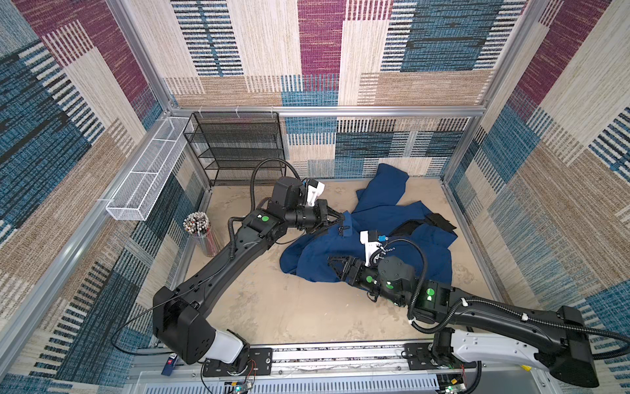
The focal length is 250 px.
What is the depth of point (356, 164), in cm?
119.9
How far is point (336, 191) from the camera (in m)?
1.180
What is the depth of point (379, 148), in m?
1.136
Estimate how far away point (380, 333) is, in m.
0.798
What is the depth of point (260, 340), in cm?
79.2
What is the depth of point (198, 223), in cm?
84.7
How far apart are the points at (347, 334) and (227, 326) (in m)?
0.394
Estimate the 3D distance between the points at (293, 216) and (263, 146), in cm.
60.6
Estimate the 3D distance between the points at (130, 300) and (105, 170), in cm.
39.0
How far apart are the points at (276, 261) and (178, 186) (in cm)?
51.0
